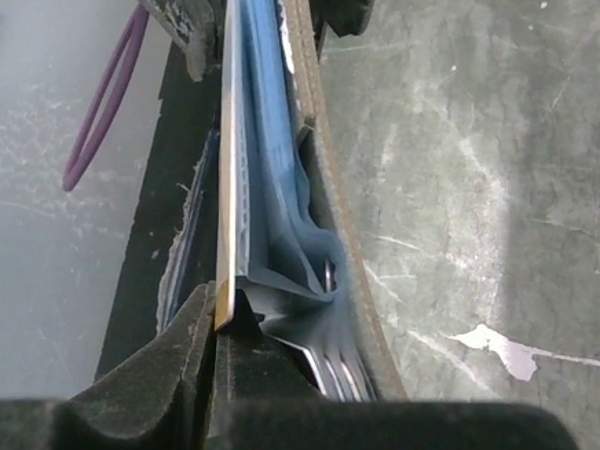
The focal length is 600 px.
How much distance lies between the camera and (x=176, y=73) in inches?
16.09

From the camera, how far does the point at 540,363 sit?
0.234m

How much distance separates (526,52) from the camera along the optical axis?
271 millimetres

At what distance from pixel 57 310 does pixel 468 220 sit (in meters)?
0.303

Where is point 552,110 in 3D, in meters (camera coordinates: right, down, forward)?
(0.104, -0.047, 0.258)

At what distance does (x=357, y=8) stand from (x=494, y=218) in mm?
148

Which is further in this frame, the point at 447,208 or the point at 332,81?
the point at 332,81

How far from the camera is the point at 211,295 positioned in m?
0.133

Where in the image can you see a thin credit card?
(226,175)

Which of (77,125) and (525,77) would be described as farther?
(77,125)

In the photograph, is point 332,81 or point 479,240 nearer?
point 479,240

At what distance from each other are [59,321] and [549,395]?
0.325m

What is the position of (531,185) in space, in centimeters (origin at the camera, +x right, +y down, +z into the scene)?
(9.4, -1.6, 25.5)

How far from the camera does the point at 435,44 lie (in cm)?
29.9

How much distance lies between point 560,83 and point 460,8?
0.218ft

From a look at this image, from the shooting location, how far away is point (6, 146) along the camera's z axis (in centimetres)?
54.2

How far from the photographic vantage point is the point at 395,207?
0.289 m

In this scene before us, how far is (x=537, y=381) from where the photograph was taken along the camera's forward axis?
0.767 ft
